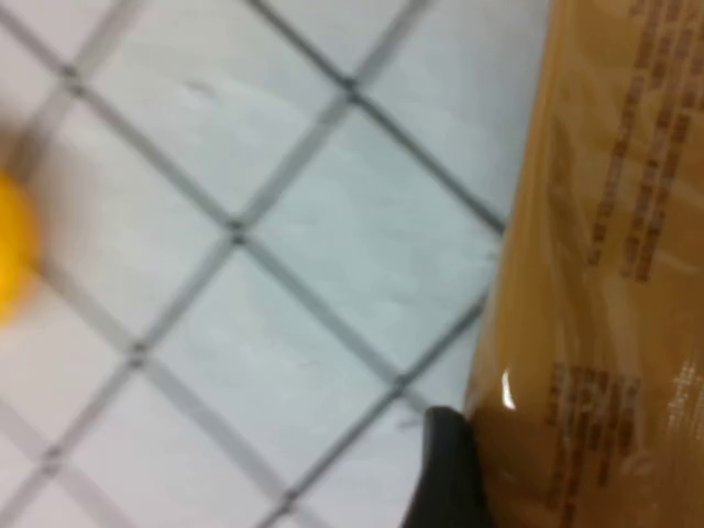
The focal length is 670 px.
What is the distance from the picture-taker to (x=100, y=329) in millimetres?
188

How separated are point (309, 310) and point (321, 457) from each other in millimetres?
40

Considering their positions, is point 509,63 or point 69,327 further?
point 69,327

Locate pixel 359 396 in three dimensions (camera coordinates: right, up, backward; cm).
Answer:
(0.2, -3.1, -17.4)

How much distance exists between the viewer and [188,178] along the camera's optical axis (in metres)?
0.176

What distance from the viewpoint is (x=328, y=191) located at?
168 millimetres

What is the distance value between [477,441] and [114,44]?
5.44 inches

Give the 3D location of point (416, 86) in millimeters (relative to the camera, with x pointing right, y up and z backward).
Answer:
(16, 45, -158)

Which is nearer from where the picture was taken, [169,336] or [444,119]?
[444,119]

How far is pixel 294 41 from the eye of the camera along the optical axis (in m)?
0.164

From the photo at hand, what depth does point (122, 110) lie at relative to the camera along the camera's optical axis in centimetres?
17.7

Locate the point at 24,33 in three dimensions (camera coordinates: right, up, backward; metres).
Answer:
(-0.087, 0.066, -0.180)

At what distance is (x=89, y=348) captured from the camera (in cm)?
19.0

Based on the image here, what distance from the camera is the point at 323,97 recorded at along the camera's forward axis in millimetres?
163

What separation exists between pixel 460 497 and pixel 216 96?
0.124 m

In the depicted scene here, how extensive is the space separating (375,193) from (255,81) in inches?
1.63

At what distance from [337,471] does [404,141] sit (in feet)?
0.289

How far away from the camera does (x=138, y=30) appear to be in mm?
174

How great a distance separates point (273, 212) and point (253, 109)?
0.026 metres

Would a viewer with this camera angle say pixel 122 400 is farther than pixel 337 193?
Yes

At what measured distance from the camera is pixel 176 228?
0.179 metres
